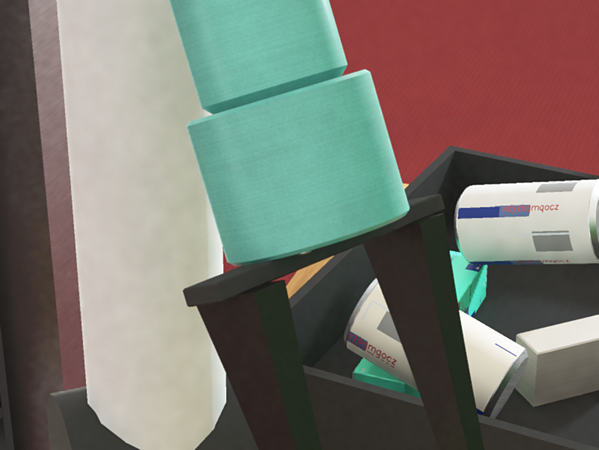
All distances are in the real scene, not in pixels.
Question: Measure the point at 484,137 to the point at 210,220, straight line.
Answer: about 3094mm

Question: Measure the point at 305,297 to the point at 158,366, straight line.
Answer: about 359mm

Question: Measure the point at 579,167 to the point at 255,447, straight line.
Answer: about 2917mm

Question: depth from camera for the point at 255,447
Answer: about 881mm

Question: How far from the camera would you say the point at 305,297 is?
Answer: about 1185mm

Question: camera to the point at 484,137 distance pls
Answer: about 3859mm

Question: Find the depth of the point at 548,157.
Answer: about 3751mm

